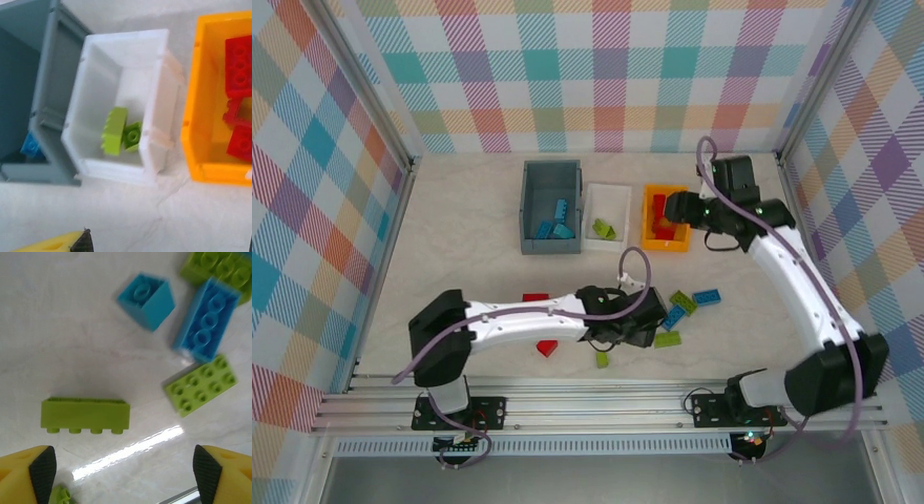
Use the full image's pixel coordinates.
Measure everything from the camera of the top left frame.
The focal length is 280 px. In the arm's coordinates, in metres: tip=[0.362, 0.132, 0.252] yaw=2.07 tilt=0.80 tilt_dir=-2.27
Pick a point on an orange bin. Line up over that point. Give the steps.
Orange bin: pixel (247, 168)
Spot straight below the gripper: (246, 225)
Error right in the image: about 0.010 m
Error up in the image: about 0.056 m
Image right, in the arm's axes = (cos(yaw), sin(yaw)) = (cos(2.07), sin(2.07)) = (-0.479, 0.878)
Image up, in the arm's axes = (-sin(yaw), cos(yaw)) = (-0.878, -0.479)
Move = error right * image right + error up * image up = 0.010 * (-0.479, 0.878) + 0.056 * (-0.878, -0.479) = (-0.054, -0.018) m
Goal = tip + move = (0.362, 0.132) + (-0.054, -0.018) = (0.308, 0.114) m
Distance to move = sqrt((-0.054)^2 + (-0.018)^2) = 0.057 m
Already lined up (within 0.02 m)? 0.057 >= 0.02, so no
